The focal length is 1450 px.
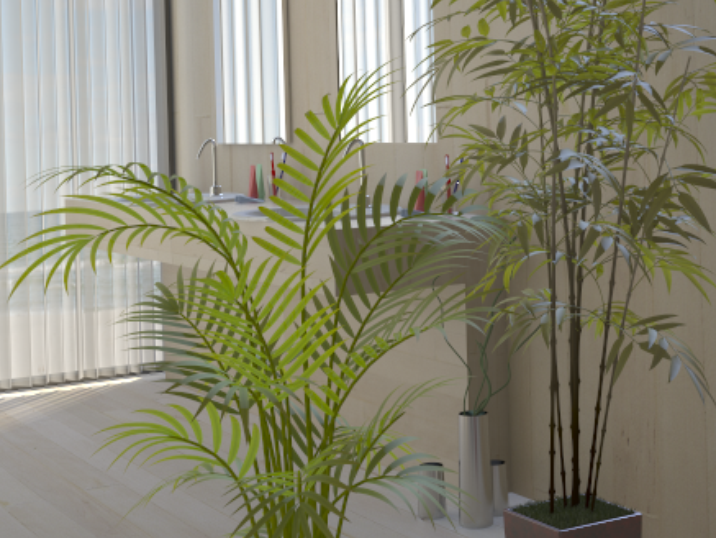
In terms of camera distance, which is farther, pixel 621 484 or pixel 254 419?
pixel 254 419

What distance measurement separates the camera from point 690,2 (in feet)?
10.8

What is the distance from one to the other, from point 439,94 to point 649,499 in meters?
1.40

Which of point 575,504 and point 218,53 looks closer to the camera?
point 575,504

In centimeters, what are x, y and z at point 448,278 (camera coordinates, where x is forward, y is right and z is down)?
(400, 25, 2)

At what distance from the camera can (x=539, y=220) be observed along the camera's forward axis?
9.21ft

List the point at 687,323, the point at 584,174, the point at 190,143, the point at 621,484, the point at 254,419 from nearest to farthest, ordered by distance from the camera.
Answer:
the point at 584,174
the point at 687,323
the point at 621,484
the point at 254,419
the point at 190,143

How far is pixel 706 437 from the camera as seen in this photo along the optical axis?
11.1 ft

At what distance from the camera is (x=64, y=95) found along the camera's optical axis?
601cm

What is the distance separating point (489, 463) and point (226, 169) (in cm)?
238

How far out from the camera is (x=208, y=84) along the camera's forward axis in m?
5.95

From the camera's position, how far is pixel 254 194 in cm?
525

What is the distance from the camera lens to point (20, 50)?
19.3 feet

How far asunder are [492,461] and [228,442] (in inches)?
50.6

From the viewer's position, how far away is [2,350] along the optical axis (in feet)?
19.7

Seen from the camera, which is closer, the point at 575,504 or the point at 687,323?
the point at 575,504

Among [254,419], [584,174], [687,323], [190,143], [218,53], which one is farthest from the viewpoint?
[190,143]

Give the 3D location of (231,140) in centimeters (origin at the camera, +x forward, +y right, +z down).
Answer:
(571, -49, -50)

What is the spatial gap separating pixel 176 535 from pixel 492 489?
2.71 ft

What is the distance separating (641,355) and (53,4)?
331cm

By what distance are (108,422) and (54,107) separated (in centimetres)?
137

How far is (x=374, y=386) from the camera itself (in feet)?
14.9

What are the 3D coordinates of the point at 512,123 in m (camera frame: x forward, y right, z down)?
(3.99, 0.43, -0.40)
